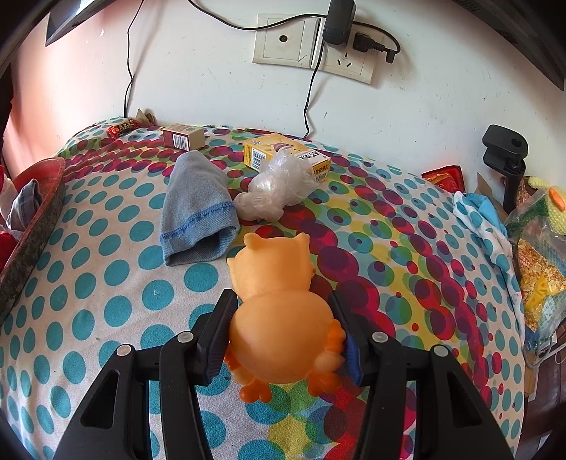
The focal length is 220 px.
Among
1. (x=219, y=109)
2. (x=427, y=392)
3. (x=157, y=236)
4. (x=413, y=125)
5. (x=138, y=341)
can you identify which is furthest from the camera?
(x=219, y=109)

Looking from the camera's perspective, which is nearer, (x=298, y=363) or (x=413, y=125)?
(x=298, y=363)

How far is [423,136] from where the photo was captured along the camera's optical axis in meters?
0.255

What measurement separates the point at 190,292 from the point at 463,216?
13.50 inches

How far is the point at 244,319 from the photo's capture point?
85mm

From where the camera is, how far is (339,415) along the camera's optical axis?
0.091m

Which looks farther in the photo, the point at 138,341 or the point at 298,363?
the point at 138,341

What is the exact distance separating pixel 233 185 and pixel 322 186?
9.6cm

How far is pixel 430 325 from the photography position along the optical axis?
0.133 metres

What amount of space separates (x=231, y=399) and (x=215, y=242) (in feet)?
0.349

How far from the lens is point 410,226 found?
0.208 meters

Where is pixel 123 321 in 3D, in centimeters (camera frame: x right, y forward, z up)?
(-10.6, 11.0, -5.4)

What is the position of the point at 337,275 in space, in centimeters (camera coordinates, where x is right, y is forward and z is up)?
(4.1, 15.7, -2.6)

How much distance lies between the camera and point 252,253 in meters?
0.106

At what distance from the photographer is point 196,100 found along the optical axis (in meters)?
0.293

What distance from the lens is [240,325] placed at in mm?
84

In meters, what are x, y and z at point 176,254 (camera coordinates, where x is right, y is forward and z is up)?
(-0.080, 0.150, -0.010)

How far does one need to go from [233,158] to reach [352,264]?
0.190 meters

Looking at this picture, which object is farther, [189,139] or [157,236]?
[189,139]

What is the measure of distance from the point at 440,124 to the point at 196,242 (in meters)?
0.360

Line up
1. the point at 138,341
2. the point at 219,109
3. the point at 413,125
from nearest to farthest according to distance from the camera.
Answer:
the point at 138,341 < the point at 413,125 < the point at 219,109

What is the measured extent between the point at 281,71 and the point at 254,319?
0.315 meters

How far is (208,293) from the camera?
5.35 inches
